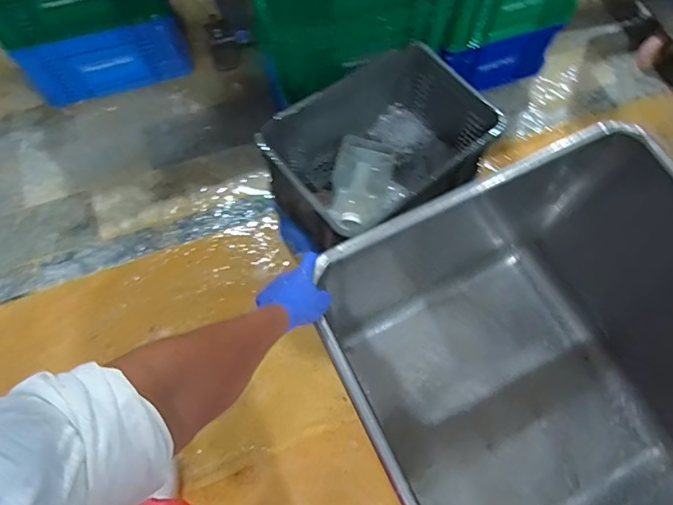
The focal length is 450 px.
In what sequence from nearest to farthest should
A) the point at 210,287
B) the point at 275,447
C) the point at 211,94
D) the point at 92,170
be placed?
1. the point at 275,447
2. the point at 210,287
3. the point at 92,170
4. the point at 211,94

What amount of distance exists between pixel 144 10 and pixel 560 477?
183.3 cm

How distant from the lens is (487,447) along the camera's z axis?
3.524 feet

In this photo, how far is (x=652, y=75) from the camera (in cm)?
174.9

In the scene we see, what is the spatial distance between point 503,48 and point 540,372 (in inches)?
44.91

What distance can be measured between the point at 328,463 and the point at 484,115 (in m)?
1.042

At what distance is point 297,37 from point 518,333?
96.1 cm

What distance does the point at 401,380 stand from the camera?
1122 millimetres

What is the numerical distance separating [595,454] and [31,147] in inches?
76.08

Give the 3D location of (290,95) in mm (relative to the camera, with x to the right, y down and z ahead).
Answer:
(-130, -452, 1312)

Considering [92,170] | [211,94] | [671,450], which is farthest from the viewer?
[211,94]

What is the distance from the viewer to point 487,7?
53.07 inches

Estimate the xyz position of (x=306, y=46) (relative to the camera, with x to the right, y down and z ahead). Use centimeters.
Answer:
(-7.6, -53.9, 118.4)

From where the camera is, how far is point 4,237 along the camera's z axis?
4.875 feet

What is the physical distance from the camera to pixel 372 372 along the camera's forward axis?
1129mm

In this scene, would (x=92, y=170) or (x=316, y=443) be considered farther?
(x=92, y=170)

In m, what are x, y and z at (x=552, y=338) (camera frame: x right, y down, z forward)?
(0.560, 0.222, 1.115)

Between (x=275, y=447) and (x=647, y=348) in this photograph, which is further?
(x=275, y=447)

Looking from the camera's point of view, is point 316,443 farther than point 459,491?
Yes

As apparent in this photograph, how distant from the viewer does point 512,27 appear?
1.472 m

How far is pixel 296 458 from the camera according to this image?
1.223 m

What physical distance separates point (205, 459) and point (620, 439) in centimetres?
105.5

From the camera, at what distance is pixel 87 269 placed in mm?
1461
